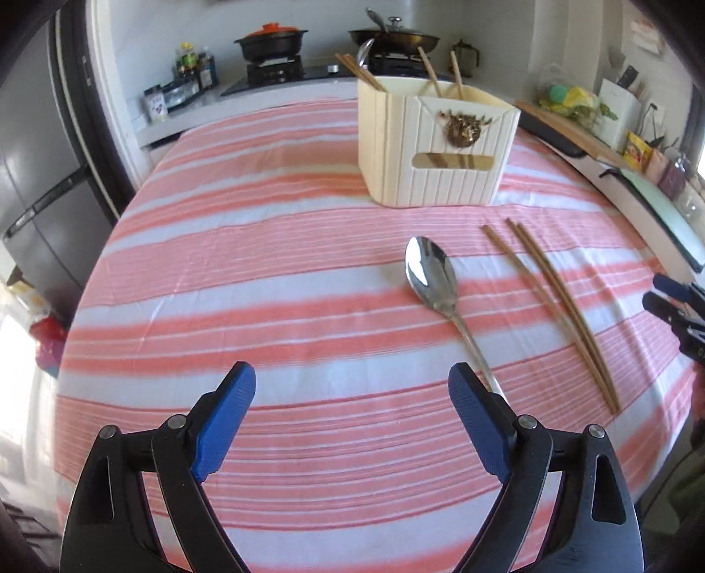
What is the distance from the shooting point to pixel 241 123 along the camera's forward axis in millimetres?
492

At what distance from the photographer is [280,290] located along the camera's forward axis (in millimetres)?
214

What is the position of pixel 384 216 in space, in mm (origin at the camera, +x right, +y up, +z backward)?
(35, 76, -267)

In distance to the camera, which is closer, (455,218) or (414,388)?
(414,388)

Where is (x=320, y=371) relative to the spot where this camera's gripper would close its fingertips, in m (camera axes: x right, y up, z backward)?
(-0.019, -0.018, -0.043)

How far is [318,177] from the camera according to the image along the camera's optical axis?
316 millimetres

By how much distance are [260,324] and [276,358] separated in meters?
0.031

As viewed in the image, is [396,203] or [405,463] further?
[396,203]

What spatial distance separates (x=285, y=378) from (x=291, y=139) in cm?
39.7

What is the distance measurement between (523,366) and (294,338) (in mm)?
171

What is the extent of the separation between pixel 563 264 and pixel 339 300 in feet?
0.815

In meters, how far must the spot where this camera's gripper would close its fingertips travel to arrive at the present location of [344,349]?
0.053

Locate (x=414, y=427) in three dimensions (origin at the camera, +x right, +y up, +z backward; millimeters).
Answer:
(40, -83, -149)

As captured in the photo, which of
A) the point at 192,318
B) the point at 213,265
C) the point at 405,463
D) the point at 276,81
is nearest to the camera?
the point at 405,463

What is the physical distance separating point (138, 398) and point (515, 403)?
0.279 meters

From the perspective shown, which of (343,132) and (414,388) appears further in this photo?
(343,132)

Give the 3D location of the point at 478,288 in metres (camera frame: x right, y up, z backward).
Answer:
(0.109, 0.003, -0.213)

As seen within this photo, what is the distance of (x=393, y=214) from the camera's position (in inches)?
10.59

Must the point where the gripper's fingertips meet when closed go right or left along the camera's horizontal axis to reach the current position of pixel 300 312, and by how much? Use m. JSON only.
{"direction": "left", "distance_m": 0.037}

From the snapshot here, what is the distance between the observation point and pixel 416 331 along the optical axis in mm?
191

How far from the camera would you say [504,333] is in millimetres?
186

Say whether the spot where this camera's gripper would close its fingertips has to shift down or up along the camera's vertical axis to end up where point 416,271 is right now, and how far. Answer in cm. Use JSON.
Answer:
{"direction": "up", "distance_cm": 5.0}

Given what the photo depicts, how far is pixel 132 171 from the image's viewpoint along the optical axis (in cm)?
50.6

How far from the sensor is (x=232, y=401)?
0.086m

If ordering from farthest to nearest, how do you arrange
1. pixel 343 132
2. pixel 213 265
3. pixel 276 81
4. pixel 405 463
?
pixel 276 81, pixel 343 132, pixel 213 265, pixel 405 463

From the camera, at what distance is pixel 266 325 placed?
194 millimetres

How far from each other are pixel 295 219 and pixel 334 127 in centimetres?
28.6
